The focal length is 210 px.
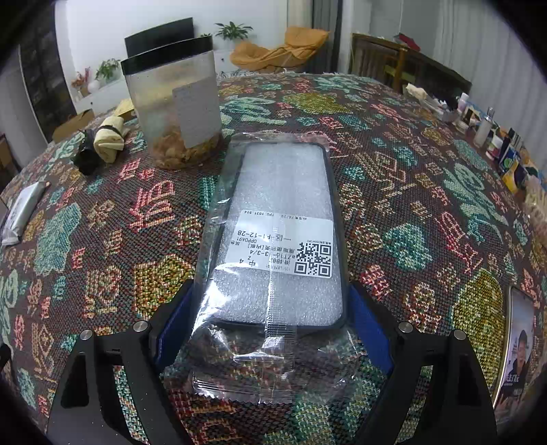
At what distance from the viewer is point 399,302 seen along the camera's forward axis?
0.11 metres

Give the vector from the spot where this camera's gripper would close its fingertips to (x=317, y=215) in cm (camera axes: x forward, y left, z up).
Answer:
(0.1, -2.8, 4.4)

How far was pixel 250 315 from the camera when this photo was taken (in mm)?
98

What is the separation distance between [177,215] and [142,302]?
70mm

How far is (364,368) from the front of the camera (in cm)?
8.5

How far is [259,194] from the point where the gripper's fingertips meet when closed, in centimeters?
6.0

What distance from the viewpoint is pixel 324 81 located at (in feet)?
1.24

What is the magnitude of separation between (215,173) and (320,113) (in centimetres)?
17.8

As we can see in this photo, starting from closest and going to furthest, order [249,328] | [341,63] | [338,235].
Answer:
[249,328] → [338,235] → [341,63]

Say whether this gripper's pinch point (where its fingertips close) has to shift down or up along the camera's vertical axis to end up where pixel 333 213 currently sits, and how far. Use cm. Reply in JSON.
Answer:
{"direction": "up", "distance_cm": 4.5}

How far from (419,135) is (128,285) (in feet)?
1.28

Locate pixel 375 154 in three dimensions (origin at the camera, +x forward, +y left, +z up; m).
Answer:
(0.199, -0.114, 0.078)

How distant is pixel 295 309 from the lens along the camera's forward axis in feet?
0.32

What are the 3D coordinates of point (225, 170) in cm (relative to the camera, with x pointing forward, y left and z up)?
(17.4, 3.9, 4.8)

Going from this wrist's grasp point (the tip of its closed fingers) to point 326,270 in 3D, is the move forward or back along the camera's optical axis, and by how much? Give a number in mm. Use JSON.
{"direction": "back", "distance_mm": 21}

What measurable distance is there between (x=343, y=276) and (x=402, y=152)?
194mm

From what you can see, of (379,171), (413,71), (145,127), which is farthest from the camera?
(413,71)

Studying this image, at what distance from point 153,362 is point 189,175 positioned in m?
0.16

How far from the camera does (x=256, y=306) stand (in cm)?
10.0

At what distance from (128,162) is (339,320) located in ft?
0.85

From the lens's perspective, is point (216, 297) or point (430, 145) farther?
point (430, 145)

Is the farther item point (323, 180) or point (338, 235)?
point (323, 180)

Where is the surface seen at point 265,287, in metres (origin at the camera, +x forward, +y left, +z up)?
(0.105, 0.003, -0.031)

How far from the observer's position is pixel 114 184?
0.584 feet

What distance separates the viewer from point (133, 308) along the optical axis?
0.346 feet

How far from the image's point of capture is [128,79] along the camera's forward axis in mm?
108

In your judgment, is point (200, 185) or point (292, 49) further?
point (292, 49)
